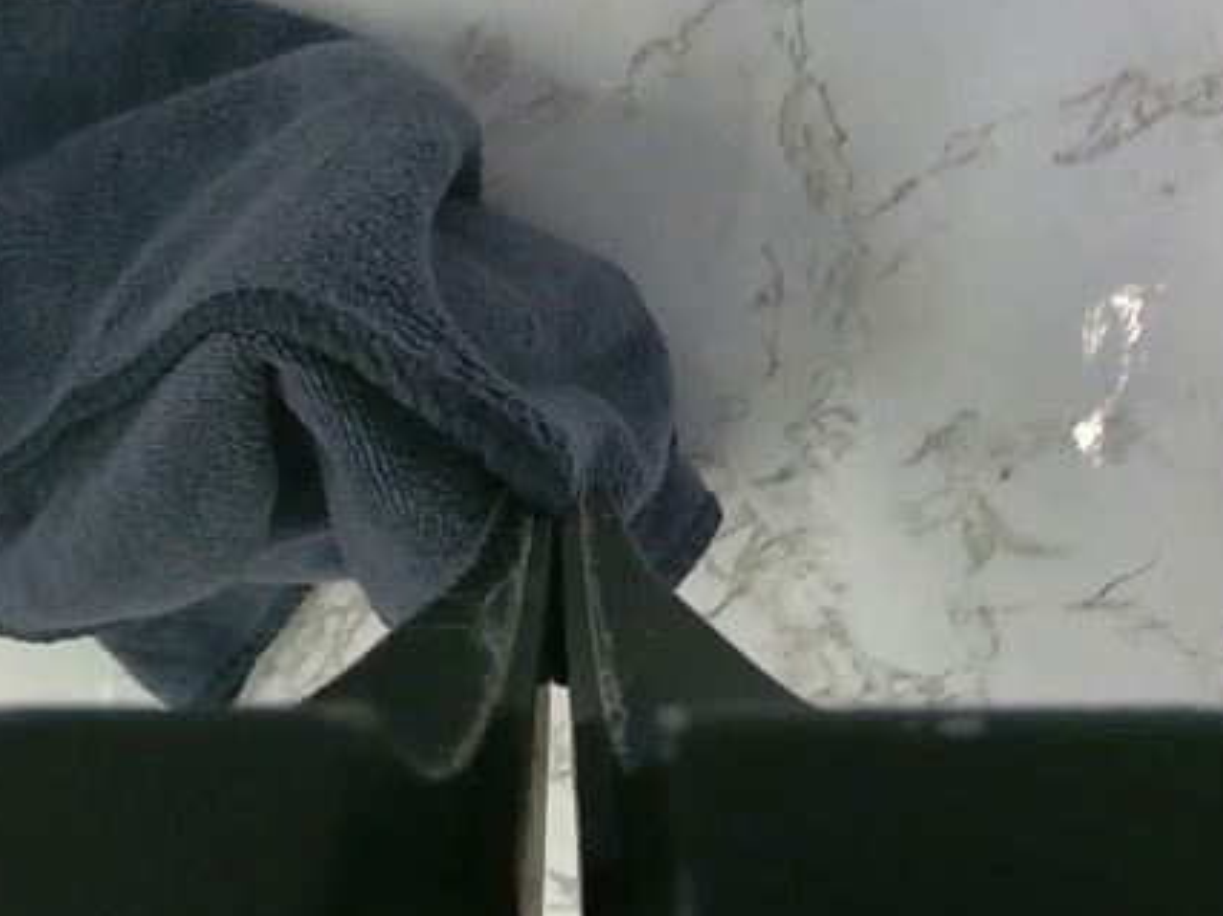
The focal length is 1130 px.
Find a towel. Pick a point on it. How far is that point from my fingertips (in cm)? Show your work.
Where the fingertips would meet: at (557, 513), depth ~ 14.9 cm
Towel: at (38, 279), depth ~ 20.6 cm
Ahead = object depth - fingertip depth = 20.6 - 14.9 = 5.7 cm
Right of the fingertips ~ -9.6 cm
Down from the fingertips ~ -3.5 cm
Total distance = sqrt(ahead**2 + right**2 + down**2) = sqrt(5.7**2 + (-9.6)**2 + (-3.5)**2) = 11.7 cm
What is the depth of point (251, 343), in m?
0.142
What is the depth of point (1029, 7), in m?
0.182
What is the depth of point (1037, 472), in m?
0.195
